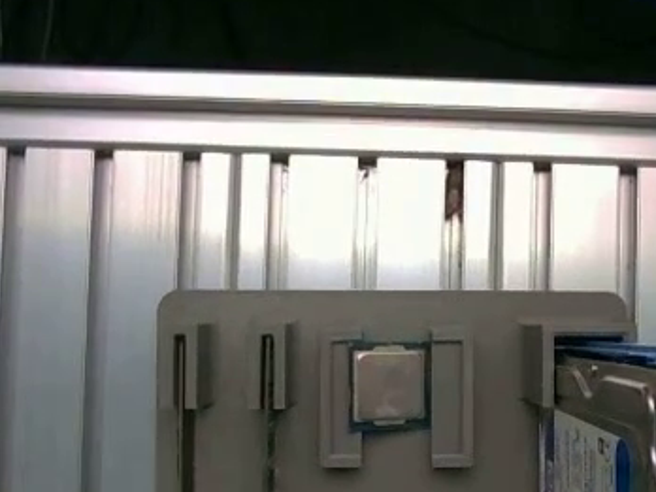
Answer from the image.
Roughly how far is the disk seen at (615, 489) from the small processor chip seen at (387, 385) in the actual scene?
From the disk seen at (615, 489) to the small processor chip seen at (387, 385) it is 12.0cm.
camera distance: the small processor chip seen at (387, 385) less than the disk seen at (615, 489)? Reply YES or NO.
NO
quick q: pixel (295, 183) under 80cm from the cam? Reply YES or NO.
YES
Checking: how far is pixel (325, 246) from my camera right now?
Pixel (325, 246) is at a depth of 34.2cm.
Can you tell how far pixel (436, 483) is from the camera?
The distance between the lens and pixel (436, 483) is 31.7cm.
